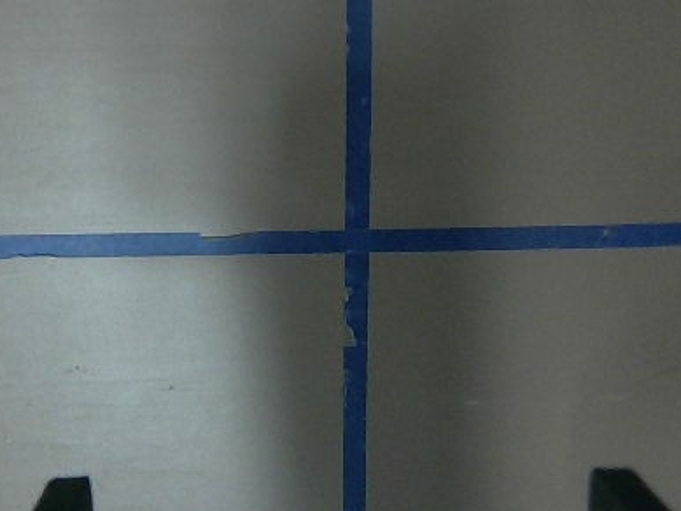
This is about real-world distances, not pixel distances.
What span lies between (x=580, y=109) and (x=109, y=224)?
0.631 feet

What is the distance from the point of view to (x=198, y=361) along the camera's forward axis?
1.127ft

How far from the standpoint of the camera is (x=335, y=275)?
0.337 m

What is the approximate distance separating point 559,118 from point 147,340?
190 mm

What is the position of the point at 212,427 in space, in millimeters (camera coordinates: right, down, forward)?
(-55, 74, 354)

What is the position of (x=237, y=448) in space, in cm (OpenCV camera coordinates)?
(-4.5, 8.4, 35.8)

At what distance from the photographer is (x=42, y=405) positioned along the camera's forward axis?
1.127ft

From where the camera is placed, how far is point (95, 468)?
0.355 m

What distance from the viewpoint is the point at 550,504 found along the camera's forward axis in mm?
379

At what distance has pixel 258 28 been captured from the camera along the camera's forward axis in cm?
30.3

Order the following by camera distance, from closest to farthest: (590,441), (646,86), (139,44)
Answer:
(139,44)
(646,86)
(590,441)

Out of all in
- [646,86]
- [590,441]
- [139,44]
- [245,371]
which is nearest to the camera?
[139,44]

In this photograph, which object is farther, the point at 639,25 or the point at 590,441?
the point at 590,441

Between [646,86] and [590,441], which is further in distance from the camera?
[590,441]

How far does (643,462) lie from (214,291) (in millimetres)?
203

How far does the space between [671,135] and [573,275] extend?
67mm

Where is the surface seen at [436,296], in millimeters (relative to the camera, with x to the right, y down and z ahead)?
(40, 17, 344)

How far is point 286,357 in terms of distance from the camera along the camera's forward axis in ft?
1.137

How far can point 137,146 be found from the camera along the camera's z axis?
313 mm

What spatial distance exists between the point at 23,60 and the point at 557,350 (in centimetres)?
24.8

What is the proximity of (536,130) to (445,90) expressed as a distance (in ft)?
0.131

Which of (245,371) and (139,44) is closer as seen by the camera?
(139,44)

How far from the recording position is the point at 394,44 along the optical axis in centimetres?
31.0
